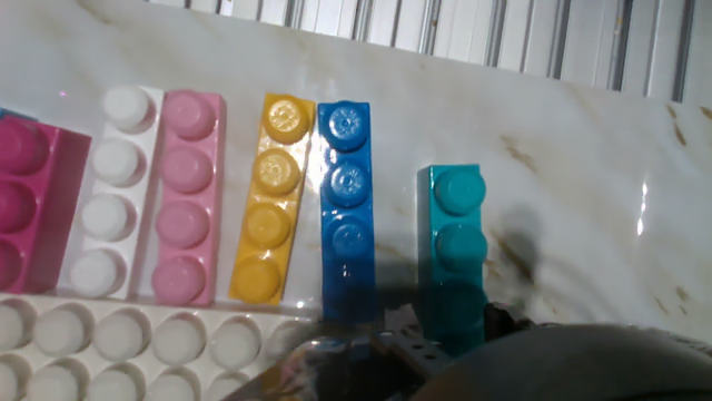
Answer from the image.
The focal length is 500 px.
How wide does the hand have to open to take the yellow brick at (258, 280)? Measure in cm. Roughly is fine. 3 cm
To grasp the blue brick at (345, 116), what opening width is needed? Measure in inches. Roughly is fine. 1 in
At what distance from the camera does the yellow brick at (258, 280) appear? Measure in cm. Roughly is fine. 29 cm
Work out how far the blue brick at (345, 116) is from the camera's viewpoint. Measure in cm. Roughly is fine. 28 cm
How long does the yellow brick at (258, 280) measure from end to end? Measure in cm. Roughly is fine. 12 cm
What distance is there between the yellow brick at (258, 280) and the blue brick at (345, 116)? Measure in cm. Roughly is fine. 11 cm
